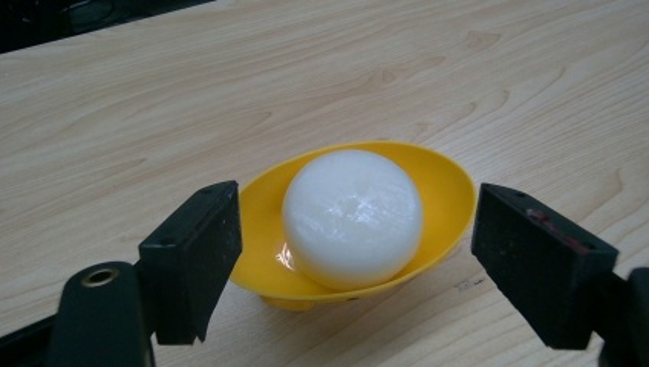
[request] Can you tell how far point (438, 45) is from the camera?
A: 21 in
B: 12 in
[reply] B
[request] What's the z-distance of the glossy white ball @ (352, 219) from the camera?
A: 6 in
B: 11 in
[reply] A
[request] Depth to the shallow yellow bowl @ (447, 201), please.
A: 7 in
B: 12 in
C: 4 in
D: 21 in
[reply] A
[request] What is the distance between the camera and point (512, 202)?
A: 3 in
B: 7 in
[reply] A
